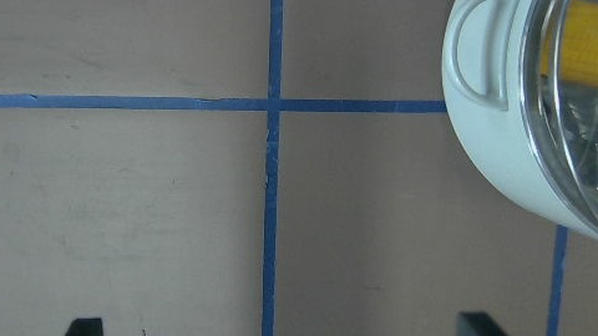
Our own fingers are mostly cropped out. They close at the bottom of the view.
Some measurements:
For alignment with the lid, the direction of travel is right.
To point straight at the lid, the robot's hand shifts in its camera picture up.
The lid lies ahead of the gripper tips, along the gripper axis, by 0.215 meters.
